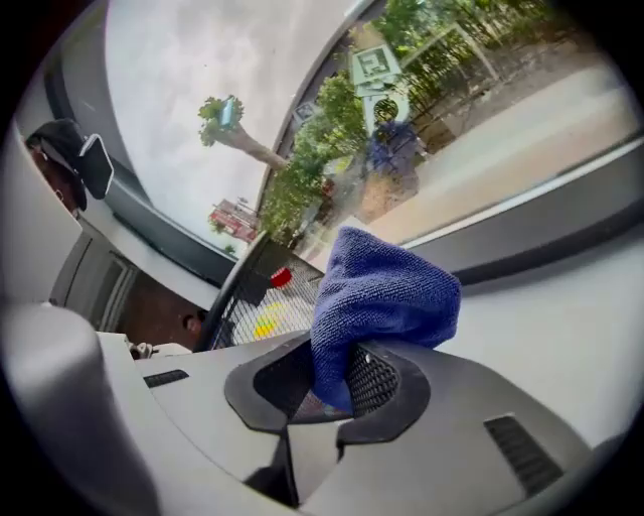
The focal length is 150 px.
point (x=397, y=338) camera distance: 8 cm
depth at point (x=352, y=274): 9 cm
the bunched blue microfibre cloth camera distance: 8 cm
